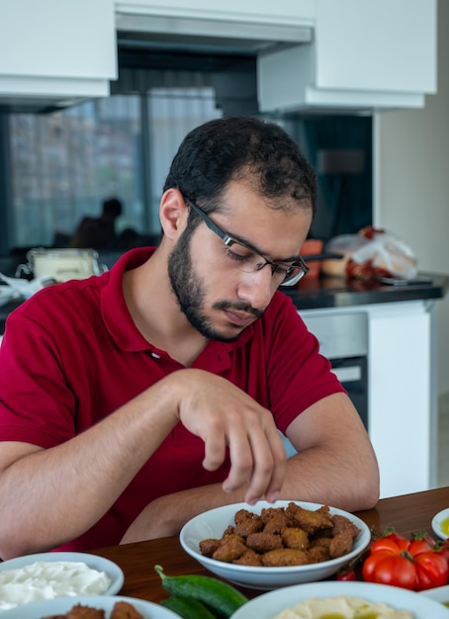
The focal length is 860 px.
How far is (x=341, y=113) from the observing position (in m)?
3.63

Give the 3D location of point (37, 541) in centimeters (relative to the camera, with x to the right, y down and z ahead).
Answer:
(-26, 32, 119)

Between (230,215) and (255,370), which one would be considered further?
(255,370)

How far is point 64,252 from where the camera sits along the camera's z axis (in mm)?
2971

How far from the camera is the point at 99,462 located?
115 cm

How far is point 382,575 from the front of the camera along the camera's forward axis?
100 cm

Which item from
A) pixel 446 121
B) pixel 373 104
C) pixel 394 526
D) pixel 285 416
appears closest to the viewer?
pixel 394 526

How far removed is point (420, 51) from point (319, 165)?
2.09 feet

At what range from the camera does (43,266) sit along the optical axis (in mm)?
2854

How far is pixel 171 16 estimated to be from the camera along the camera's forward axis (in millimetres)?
2795

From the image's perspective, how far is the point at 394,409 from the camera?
3.10 meters

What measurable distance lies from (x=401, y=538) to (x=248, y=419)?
0.80 feet

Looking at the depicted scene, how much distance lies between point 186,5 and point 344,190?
4.03 feet

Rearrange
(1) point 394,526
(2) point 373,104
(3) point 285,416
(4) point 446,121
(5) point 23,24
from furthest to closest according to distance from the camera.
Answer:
(4) point 446,121
(2) point 373,104
(5) point 23,24
(3) point 285,416
(1) point 394,526

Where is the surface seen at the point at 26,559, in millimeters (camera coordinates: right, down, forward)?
(-248, 312, 1079)

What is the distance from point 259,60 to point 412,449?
1.62 metres

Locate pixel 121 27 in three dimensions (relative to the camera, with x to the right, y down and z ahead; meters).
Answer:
(-0.33, -0.90, 2.76)

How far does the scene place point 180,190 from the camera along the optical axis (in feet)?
4.90

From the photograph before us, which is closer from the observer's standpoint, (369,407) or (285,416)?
(285,416)

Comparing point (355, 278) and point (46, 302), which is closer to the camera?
point (46, 302)

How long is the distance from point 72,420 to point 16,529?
27 centimetres

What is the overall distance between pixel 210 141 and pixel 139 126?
1880 millimetres

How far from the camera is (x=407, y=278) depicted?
3.29m
